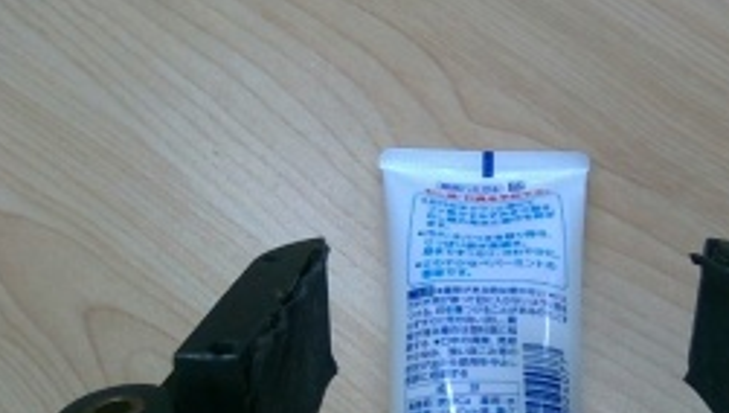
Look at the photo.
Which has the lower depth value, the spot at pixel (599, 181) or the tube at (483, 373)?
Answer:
tube at (483, 373)
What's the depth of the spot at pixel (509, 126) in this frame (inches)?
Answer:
7.8
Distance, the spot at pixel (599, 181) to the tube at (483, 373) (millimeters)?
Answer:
80
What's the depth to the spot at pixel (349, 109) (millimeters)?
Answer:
210
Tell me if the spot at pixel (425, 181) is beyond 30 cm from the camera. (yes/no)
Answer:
No
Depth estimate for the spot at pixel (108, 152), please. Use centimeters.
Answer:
21.6
